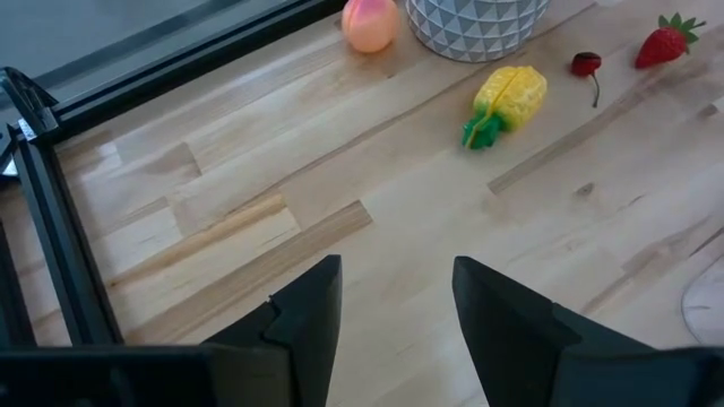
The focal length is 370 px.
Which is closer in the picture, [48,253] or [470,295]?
[470,295]

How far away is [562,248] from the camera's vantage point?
0.285 meters

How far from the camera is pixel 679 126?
31.9 cm

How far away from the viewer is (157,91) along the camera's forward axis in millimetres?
335

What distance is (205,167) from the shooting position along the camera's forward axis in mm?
313

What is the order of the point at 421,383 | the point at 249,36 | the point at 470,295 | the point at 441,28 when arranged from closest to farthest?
the point at 470,295, the point at 421,383, the point at 441,28, the point at 249,36

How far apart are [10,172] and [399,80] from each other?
0.335m

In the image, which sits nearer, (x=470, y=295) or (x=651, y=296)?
(x=470, y=295)

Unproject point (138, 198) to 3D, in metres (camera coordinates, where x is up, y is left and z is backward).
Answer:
(0.007, 0.190, -0.305)

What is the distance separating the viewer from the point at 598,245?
285mm

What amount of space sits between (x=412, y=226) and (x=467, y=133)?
8.9 cm

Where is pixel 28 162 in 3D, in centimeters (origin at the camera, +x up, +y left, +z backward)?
(3.7, 27.7, -29.8)

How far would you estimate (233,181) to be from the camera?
30.8 cm

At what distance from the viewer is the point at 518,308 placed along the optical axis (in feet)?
0.235

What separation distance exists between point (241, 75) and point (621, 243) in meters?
0.358

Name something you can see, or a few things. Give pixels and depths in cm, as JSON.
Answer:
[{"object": "strawberry", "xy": [664, 42], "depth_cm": 31.9}, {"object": "yellow pineapple", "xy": [506, 102], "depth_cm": 28.5}, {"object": "cherry", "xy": [586, 65], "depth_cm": 32.7}]

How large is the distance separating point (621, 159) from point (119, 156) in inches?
17.09

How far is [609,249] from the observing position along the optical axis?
0.284 m
